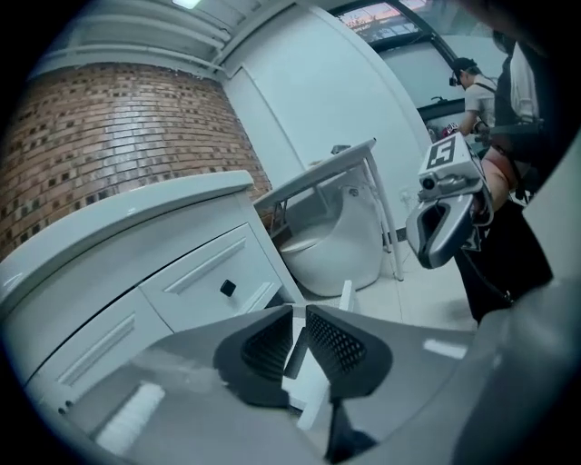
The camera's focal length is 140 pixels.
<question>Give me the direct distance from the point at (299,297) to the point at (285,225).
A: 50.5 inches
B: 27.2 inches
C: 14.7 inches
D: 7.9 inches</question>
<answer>B</answer>
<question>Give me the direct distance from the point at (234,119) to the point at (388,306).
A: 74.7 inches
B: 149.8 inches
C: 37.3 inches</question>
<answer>A</answer>
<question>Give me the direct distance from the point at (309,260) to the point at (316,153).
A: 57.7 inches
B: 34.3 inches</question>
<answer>B</answer>
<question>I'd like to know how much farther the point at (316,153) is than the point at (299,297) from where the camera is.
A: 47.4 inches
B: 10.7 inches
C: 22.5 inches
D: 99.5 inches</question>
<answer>C</answer>
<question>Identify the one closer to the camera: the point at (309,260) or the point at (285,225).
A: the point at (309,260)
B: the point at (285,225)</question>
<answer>A</answer>
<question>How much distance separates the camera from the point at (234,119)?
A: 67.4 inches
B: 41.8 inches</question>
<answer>B</answer>
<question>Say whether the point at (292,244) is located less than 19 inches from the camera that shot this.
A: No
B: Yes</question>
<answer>A</answer>
